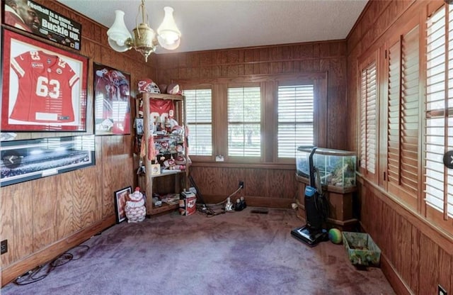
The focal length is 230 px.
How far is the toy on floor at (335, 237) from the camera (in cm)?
278.7
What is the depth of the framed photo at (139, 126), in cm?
369.5
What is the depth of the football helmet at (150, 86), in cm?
377.9
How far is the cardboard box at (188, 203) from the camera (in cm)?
378.7
